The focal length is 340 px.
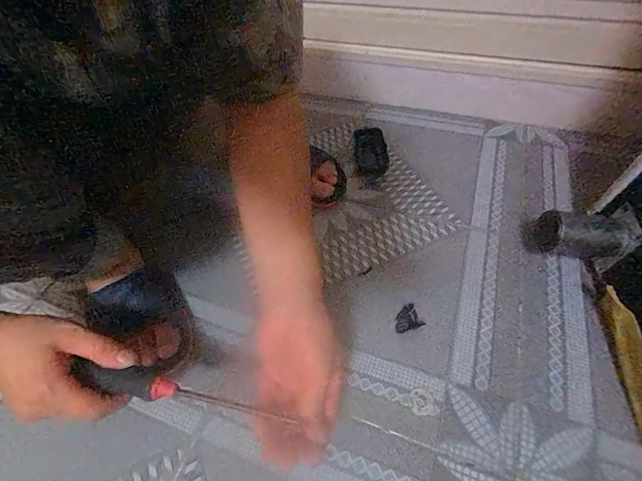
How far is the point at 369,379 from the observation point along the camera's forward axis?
379 mm

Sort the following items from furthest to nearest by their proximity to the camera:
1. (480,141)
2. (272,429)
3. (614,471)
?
(480,141) → (614,471) → (272,429)

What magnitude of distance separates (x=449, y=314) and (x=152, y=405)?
350 millimetres

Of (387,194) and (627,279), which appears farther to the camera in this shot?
(387,194)

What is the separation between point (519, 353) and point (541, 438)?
0.279ft

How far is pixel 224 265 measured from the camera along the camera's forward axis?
436 mm

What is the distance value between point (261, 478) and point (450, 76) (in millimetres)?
716

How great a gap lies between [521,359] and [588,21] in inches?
20.97

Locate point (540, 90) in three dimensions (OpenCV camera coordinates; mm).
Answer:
(395, -269, 617)

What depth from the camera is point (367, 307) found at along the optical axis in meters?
0.430

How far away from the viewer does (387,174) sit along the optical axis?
0.583m

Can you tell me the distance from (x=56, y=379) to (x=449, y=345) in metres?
0.377

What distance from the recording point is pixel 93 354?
287mm

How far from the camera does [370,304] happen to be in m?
0.432

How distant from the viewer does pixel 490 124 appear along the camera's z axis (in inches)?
25.13

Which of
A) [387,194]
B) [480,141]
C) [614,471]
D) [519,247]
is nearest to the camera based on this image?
[614,471]

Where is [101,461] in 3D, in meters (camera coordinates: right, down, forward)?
(-0.219, 0.220, 0.343)

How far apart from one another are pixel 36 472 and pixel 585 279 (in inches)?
25.30

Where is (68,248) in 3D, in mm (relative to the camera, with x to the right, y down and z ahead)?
(-245, 8, 335)

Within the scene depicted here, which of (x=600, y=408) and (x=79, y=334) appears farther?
(x=600, y=408)

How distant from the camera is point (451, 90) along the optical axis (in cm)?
67.9

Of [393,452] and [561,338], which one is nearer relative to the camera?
[393,452]

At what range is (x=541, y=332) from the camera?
40.2 centimetres
